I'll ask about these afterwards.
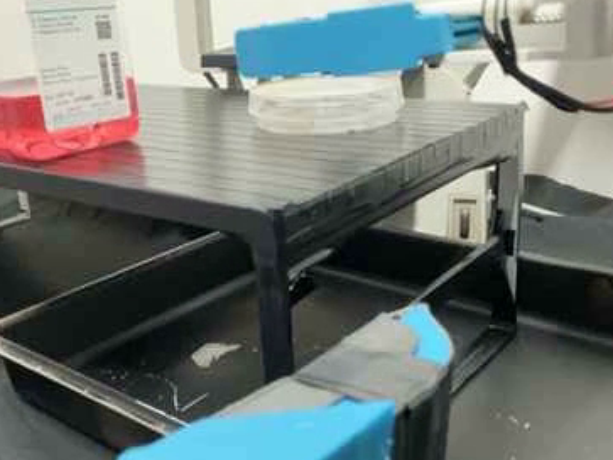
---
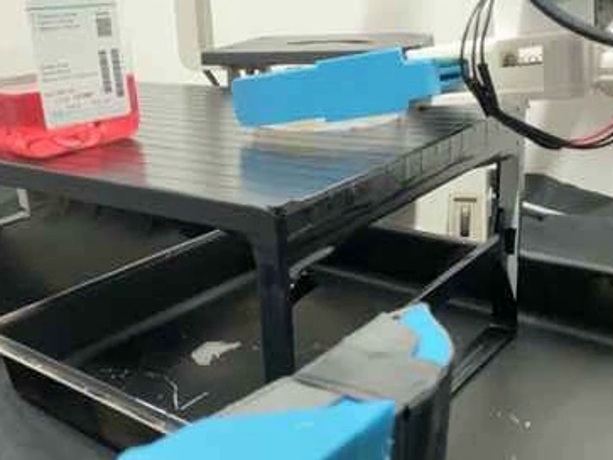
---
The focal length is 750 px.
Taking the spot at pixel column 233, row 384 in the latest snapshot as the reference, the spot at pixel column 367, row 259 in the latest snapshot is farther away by 14.3 centimetres.
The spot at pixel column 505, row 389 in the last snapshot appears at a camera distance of 42.0 centimetres.
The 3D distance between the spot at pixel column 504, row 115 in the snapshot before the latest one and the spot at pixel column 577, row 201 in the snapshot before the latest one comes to 37.6 centimetres.
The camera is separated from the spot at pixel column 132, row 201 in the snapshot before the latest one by 31.9 centimetres.
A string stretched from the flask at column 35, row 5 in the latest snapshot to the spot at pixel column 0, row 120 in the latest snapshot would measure 5.9 centimetres.
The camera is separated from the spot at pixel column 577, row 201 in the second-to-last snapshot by 76.2 centimetres.
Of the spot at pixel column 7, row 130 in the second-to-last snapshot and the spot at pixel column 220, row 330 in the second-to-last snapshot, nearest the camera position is the spot at pixel column 7, row 130 in the second-to-last snapshot.
